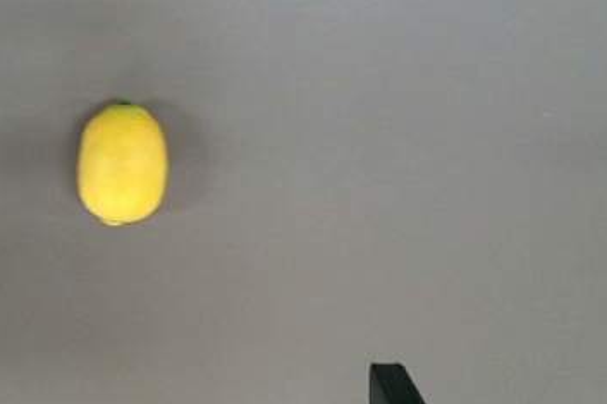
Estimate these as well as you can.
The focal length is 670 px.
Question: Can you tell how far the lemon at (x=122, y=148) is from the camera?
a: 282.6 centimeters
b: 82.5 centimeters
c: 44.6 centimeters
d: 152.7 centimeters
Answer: c

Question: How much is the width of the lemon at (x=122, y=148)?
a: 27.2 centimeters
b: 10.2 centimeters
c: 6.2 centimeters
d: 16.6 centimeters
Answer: c

